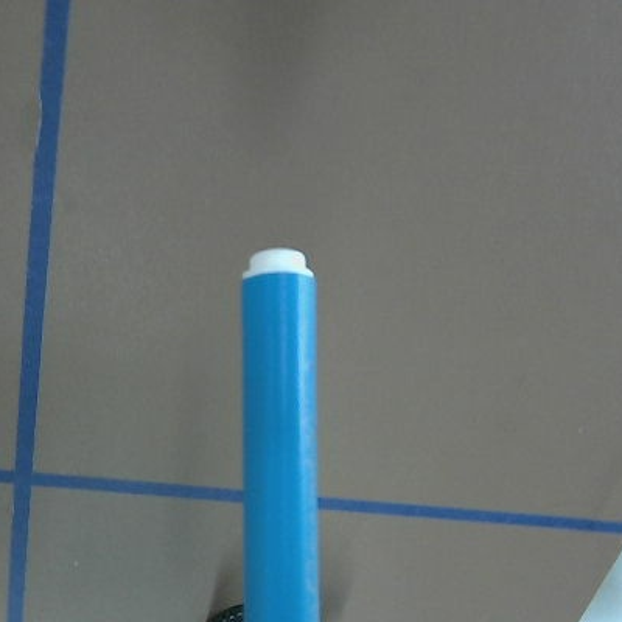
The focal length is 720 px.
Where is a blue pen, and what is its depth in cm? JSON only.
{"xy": [277, 283], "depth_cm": 14.0}
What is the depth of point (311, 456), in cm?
14.2
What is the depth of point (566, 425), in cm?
44.4
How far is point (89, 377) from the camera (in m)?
0.399
